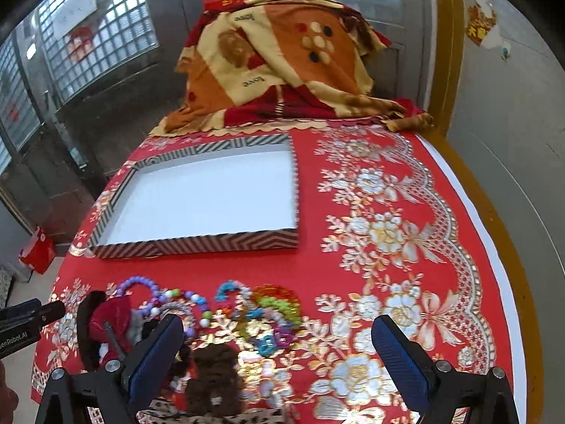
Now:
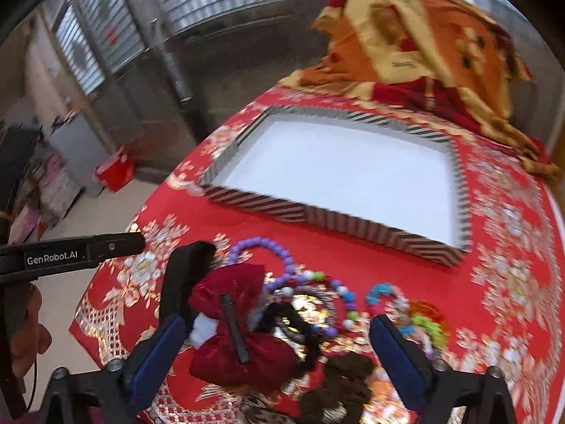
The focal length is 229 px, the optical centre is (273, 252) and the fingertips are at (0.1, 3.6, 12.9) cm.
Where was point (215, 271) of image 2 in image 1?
[97, 308]
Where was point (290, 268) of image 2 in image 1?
[155, 293]
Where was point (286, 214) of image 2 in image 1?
[148, 253]
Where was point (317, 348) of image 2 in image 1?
[186, 348]
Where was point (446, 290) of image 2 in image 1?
[290, 268]
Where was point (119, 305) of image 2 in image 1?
[58, 362]
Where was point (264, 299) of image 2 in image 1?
[139, 321]
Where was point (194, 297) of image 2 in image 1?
[90, 331]
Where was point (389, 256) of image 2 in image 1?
[232, 258]
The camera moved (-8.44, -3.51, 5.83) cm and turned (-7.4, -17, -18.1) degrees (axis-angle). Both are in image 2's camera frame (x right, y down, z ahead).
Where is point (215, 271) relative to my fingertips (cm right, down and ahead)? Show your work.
Same point in image 1: (97, 308)
Lens distortion: significant, but it mostly cancels in the depth
Corrected for the turn = (97, 308) rotated by (7.4, 17, 18.1) degrees = (185, 233)
Disparity in y = 233 - 271 = -38 px
Pixels from centre = 233 - 252 = -19 px
Depth = (focal length * move down - pixels from centre * move ahead) / disparity = (229 * (-3.51) - (-19) * 5.83) / (-38) = (-803.79 - (-110.77)) / (-38) = -693.02 / (-38) = 18.2 cm
Right of the camera: about -4.8 cm
Down from the camera: about 1.6 cm
Offset = (right, down, depth) - fingertips = (-4.8, 1.6, 18.2) - (0.1, 3.6, 12.9) = (-4.9, -2.0, 5.3) cm
Would the fingertips close on that exact spot? no
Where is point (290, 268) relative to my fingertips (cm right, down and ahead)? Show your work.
Same point in image 1: (155, 293)
Lens distortion: too large to triangulate
Depth: about 22.5 cm
Right of the camera = (x - centre x) * depth / focal length = (290 - 273) * 22.5 / 229 = 1.7 cm
Down from the camera = (y - centre y) * depth / focal length = (268 - 252) * 22.5 / 229 = 1.6 cm
Offset = (right, down, depth) - fingertips = (1.7, 1.6, 22.5) - (0.1, 3.6, 12.9) = (1.6, -2.0, 9.6) cm
Would the fingertips close on that exact spot? no
